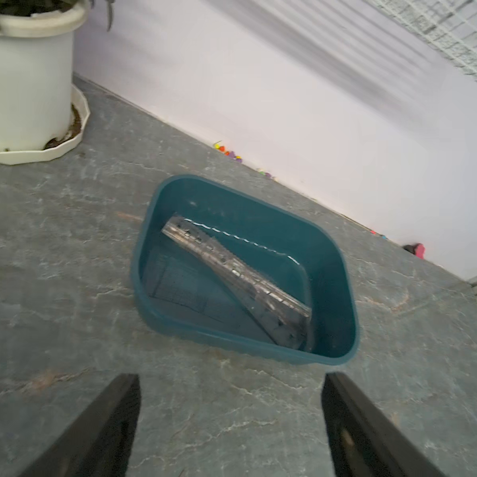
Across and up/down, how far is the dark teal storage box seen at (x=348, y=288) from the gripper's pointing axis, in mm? right 145 / down 107
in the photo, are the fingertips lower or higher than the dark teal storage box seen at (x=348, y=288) lower
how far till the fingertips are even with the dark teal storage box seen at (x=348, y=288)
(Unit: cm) 19.4
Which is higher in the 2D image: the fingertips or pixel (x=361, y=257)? pixel (x=361, y=257)
